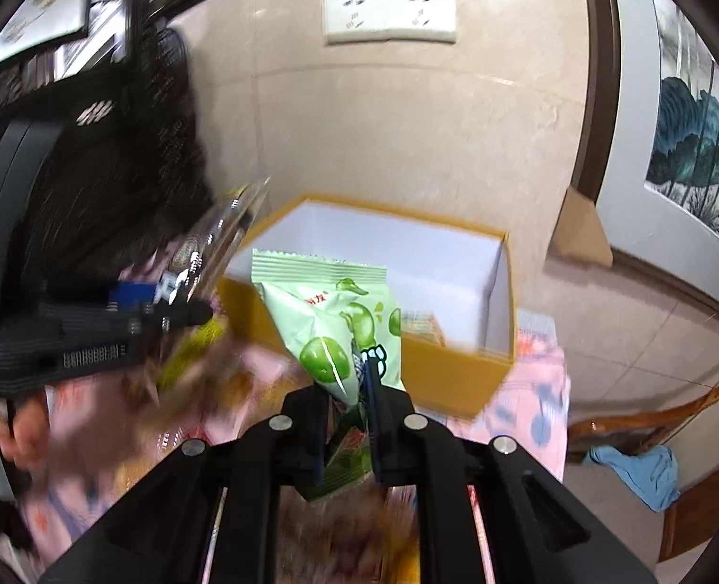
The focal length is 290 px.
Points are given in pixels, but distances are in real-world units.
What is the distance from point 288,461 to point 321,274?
7.2 centimetres

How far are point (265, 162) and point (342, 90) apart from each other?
188 millimetres

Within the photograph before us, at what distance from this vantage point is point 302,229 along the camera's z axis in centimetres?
47.2

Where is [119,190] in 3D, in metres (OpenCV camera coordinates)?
(-0.425, -0.183, 0.365)

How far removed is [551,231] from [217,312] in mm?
508

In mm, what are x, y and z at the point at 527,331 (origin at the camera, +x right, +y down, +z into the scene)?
(247, 58, 375)

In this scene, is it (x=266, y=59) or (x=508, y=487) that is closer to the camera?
(x=508, y=487)

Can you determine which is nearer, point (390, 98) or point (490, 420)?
point (490, 420)

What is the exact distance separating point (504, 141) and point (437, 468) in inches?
14.78

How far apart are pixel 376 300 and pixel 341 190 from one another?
34.5 centimetres

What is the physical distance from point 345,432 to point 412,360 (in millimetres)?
156

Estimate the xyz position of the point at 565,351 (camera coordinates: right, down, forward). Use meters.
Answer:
(0.398, 0.114, 0.453)

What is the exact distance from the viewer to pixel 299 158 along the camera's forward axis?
0.42 m

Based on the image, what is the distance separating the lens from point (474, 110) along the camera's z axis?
29.2 cm

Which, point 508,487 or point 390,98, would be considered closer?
point 508,487

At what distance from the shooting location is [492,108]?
11.04 inches

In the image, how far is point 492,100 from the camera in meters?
0.27

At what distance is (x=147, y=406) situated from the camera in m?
0.26

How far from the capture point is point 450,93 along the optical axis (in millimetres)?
288

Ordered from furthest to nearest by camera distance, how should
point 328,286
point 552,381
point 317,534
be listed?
1. point 552,381
2. point 317,534
3. point 328,286

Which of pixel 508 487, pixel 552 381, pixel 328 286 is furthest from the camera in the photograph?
pixel 552 381

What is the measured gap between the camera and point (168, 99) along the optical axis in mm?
318

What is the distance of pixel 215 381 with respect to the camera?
0.941 feet
